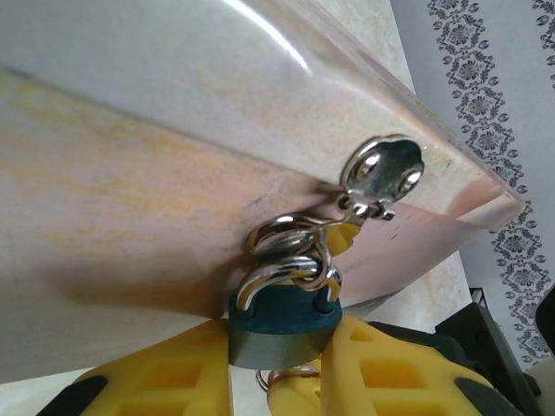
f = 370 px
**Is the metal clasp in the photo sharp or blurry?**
Sharp

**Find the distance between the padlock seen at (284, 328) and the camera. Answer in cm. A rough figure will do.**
Approximately 8 cm.

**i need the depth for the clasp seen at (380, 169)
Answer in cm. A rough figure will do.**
Approximately 6 cm.

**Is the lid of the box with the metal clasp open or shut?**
The lid of the box is shut.

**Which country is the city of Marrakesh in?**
Marrakesh is in Morocco.

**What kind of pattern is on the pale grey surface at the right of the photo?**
It has a dark, ornate floral pattern running in a band.

